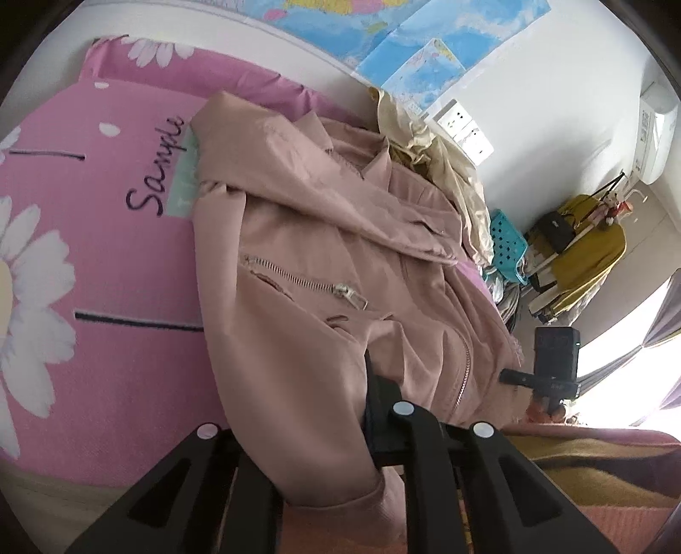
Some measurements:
range to the point at [253, 229]	199 mm
the point at [359, 138] distance from the point at [289, 93]	161 mm
farther of the point at [359, 138] and the point at [190, 194]	The point at [359, 138]
